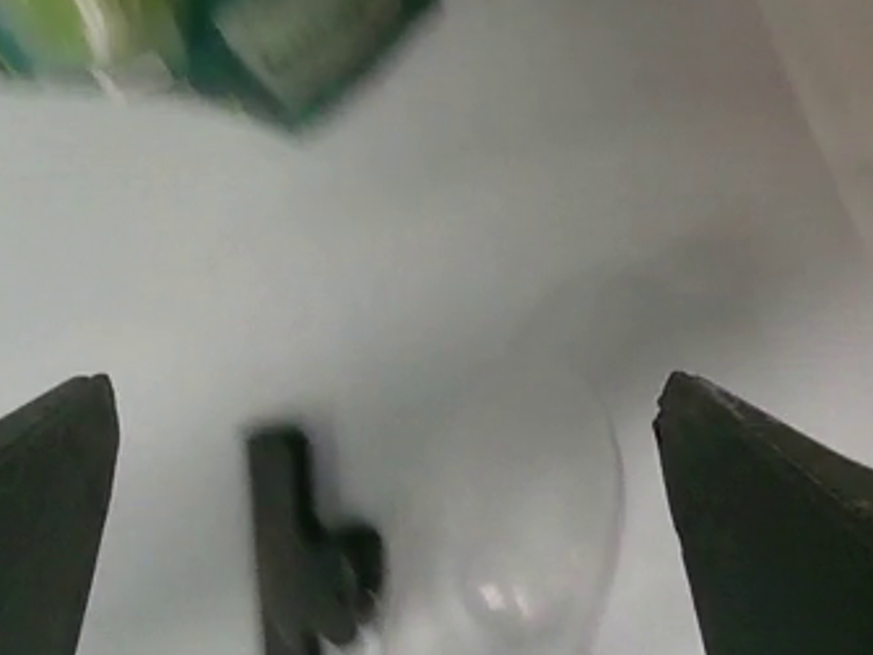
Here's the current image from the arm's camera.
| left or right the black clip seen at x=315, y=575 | left |
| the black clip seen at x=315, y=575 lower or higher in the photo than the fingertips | lower |
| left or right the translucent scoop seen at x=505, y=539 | right |
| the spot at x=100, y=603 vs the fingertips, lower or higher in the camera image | lower |
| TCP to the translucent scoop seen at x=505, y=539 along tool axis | 5.7cm |
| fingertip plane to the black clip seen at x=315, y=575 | 4.7cm |
